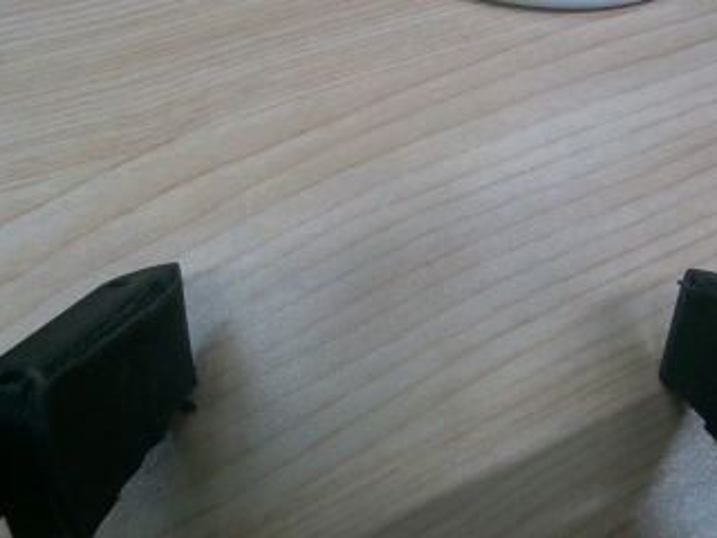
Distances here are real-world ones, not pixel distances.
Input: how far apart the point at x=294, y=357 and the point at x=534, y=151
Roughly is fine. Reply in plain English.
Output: The vector from the point at x=294, y=357 to the point at x=534, y=151 has a length of 8 cm.
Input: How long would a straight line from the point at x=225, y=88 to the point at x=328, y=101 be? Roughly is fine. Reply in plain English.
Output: A string stretched from the point at x=225, y=88 to the point at x=328, y=101 would measure 3 cm.
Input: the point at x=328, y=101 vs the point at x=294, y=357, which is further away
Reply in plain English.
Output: Of the point at x=328, y=101 and the point at x=294, y=357, the one sitting further away is the point at x=328, y=101.
